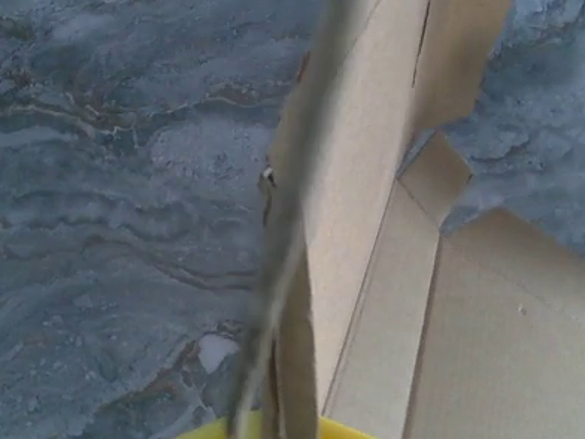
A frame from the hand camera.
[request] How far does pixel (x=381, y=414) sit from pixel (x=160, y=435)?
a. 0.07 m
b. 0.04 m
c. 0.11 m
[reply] c.
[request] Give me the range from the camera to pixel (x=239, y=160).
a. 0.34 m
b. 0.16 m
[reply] a.
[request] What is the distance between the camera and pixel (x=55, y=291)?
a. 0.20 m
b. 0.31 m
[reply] b.
